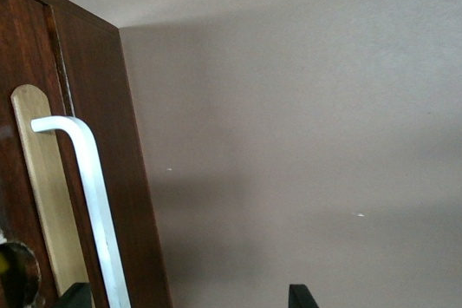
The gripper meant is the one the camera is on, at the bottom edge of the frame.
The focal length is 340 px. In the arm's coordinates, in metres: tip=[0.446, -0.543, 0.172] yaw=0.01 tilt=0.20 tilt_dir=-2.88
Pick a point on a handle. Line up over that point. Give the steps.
Handle: pixel (100, 240)
Going straight down, the gripper lands at: (235, 211)
Offset right in the picture ≈ -0.061 m
Offset up in the picture ≈ 0.020 m (measured in the arm's xy plane; from this camera angle, the point appears below the landing spot)
Picture right, in the arm's axes = (cos(yaw), sin(yaw)) = (cos(0.01), sin(0.01)) = (1.000, 0.010)
Picture up, in the arm's axes = (-sin(yaw), cos(yaw)) = (-0.010, 1.000)
Move = offset right · picture right + offset up · picture up = -0.061 · (1.000, 0.010) + 0.020 · (-0.010, 1.000) = (-0.061, 0.019) m
Goal = tip + move = (0.446, -0.543) + (-0.061, 0.019) = (0.385, -0.524) m
Length of the move = √((-0.061)² + 0.019²) = 0.064 m
Lined up already (within 0.02 m)? 0.064 ≥ 0.02, so no
